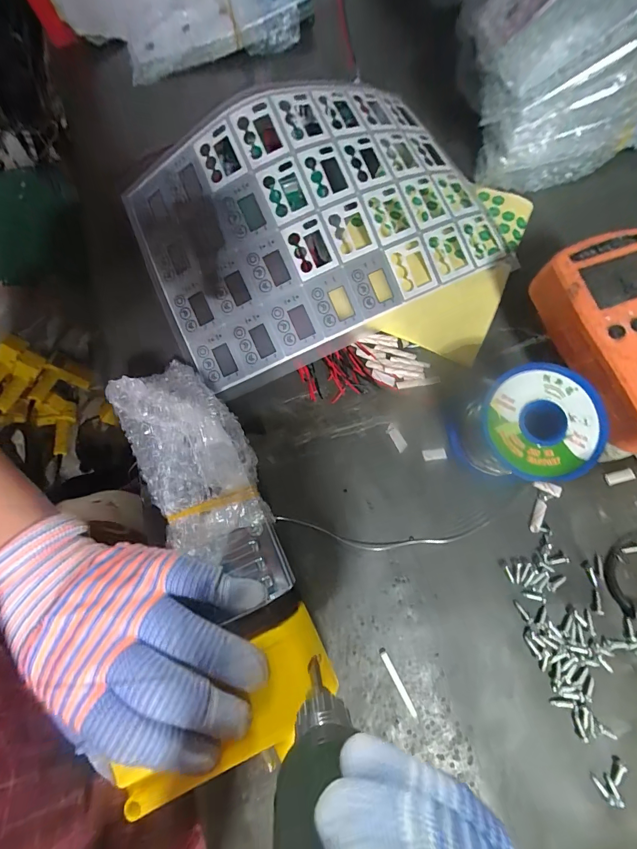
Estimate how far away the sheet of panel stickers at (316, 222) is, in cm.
27.4
